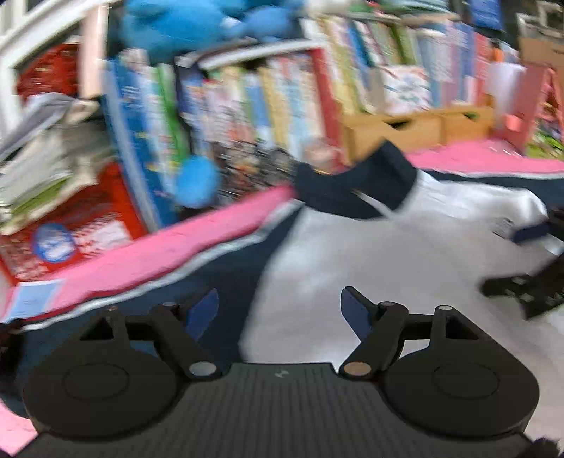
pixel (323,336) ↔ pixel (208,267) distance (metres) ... 0.151
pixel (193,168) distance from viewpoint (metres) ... 0.353
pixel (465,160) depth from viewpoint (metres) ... 0.408
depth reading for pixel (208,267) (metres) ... 0.279
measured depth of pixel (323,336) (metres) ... 0.181
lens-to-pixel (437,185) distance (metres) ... 0.309
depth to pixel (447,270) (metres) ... 0.201
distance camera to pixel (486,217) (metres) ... 0.241
